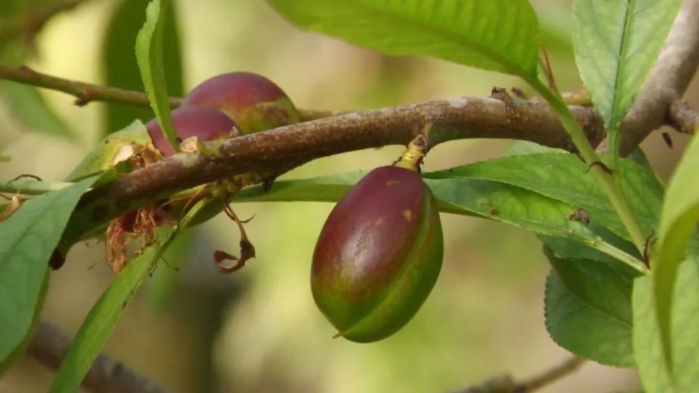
Q1. From the camera, how far is the purple-red fruit at column 378, row 255? I need it in mm. A rough figure will do. Number only.
A1. 335

Q2. Let me know the depth of the brown branch at column 350, row 137. I need it in mm. A rough figure will do. Number only.
A2. 349

Q3. Distance from camera to the green leaf at column 458, row 204: does it exceed 600 mm? Yes or no?
A3. no

